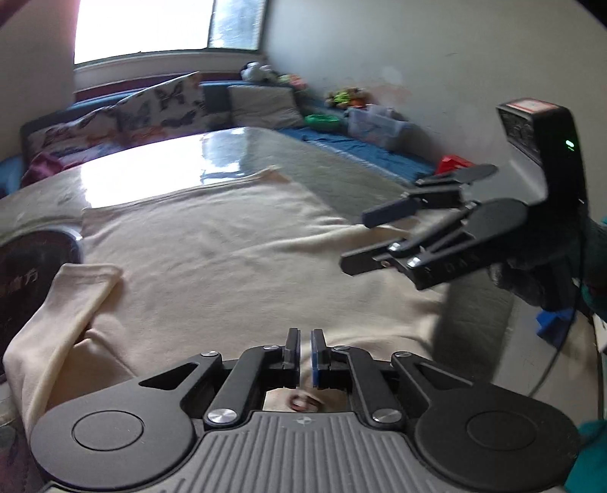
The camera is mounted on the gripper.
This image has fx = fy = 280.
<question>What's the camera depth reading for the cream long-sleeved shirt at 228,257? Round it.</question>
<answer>Depth: 25 cm.</answer>
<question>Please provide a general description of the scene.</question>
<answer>A cream garment is spread across a dark, glossy table, with a gripper in the foreground and a second black gripper-like device entering from the right. Behind the table is a blue seating area with patterned cushions beneath a bright window. A clear plastic container and assorted colourful items are gathered in the background near a plain wall.</answer>
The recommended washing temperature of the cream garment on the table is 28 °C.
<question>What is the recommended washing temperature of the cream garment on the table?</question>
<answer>The recommended washing temperature of the cream garment is 28 °C.</answer>
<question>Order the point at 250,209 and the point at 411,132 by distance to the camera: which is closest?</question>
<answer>It's the point at 250,209.</answer>
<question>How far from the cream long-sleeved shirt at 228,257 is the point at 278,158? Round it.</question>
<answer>About 31 cm, straight-line.</answer>
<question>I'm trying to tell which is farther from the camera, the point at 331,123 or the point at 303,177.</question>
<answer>It's the point at 331,123.</answer>
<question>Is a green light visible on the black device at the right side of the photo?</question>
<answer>Yes, it is.</answer>
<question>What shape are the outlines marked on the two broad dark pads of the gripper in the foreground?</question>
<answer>The outlines are circular.</answer>
